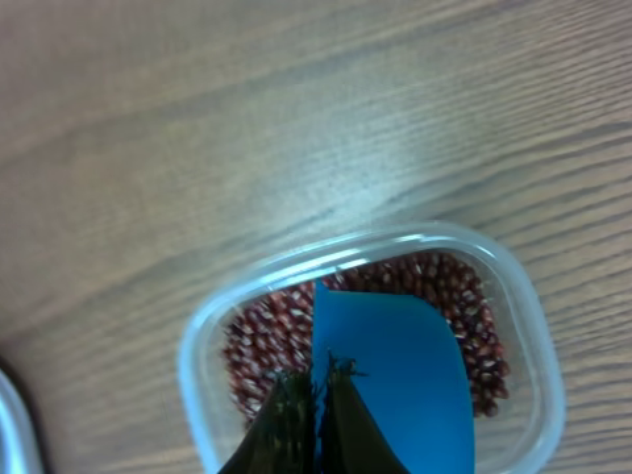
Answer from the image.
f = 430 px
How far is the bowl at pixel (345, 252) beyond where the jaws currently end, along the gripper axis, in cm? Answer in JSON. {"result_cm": 9.1}
